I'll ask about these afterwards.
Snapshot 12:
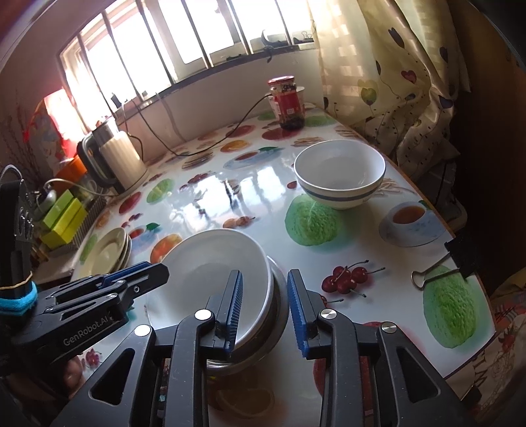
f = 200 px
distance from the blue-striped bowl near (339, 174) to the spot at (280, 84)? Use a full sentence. The distance of the blue-striped bowl near (339, 174) from the spot at (280, 84) is about 0.289 metres.
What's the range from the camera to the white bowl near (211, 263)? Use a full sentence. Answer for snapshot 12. The z-distance from the camera to the white bowl near (211, 263) is 0.171 metres.
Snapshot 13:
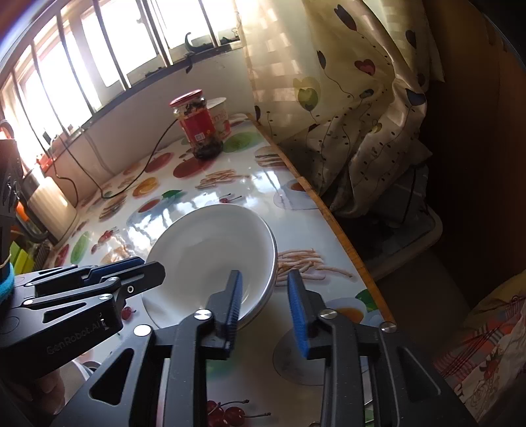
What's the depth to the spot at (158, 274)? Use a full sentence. As far as I can tell, the spot at (158, 274) is 0.133 metres from the camera.
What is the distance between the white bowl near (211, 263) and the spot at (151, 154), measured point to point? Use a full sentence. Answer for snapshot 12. The distance from the white bowl near (211, 263) to the spot at (151, 154) is 0.711 metres.
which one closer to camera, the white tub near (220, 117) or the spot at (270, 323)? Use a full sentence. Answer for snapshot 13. Measured from the camera, the closer of the white tub near (220, 117) and the spot at (270, 323) is the spot at (270, 323).
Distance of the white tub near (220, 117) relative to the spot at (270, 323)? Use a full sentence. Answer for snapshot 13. A straight line from the spot at (270, 323) to the white tub near (220, 117) would be 0.406 metres long.
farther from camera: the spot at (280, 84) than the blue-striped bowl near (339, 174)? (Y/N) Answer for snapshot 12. Y
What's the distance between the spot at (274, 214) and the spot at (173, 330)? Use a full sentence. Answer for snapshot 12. The spot at (274, 214) and the spot at (173, 330) are 0.221 metres apart.
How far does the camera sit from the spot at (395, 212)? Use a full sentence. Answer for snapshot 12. The depth of the spot at (395, 212) is 0.215 metres.
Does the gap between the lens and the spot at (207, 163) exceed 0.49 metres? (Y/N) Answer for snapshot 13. N
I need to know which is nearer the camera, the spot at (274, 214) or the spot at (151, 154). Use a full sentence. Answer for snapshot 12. For the spot at (274, 214) versus the spot at (151, 154), closer to the camera is the spot at (274, 214).
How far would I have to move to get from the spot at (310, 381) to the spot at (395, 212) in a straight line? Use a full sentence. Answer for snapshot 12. The real-world distance between the spot at (310, 381) and the spot at (395, 212) is approximately 0.213 metres.
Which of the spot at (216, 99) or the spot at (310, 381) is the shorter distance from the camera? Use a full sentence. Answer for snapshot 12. Comparing the spot at (216, 99) with the spot at (310, 381), the nearer to the camera is the spot at (310, 381).
